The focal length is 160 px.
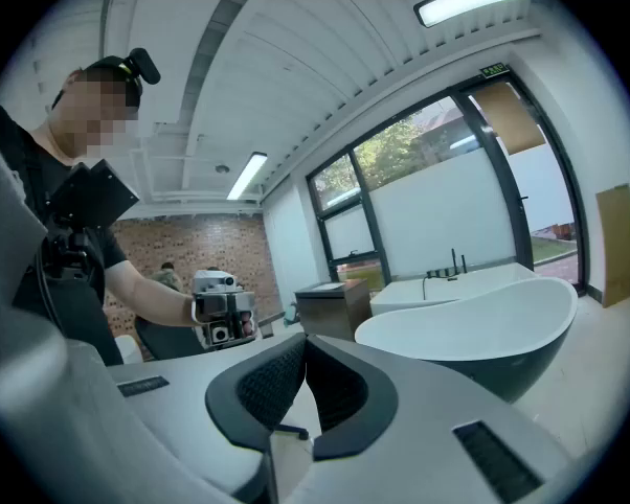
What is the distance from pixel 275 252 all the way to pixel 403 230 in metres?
3.94

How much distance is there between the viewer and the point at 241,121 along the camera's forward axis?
7.682 ft

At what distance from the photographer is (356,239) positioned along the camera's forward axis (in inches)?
149.92

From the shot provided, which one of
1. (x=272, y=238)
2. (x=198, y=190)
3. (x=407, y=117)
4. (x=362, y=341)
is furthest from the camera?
(x=272, y=238)

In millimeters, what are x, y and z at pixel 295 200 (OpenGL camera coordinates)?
(-540, 1462, -4309)

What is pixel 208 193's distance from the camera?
3.69 metres

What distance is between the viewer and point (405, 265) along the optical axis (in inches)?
122.88

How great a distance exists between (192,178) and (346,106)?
13.334 ft

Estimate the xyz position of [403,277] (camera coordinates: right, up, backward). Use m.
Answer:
(1.915, -0.555, -3.170)

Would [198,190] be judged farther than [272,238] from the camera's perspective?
No

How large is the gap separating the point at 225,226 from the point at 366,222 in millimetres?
4188

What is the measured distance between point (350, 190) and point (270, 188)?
8.363ft

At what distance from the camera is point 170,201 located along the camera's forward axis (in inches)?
134.38

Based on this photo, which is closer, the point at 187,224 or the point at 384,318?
the point at 384,318

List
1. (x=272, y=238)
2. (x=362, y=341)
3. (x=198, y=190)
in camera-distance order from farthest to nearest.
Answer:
(x=272, y=238), (x=198, y=190), (x=362, y=341)

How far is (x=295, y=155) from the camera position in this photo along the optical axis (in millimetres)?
3779

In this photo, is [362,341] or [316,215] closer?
[362,341]

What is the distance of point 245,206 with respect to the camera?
5.04 metres

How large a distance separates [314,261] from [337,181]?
2210 mm

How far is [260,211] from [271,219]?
2.210ft

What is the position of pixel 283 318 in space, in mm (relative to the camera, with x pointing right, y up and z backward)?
(-1137, -2395, -5373)

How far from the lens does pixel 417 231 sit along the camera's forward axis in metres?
2.87

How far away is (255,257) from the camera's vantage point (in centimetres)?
514.3
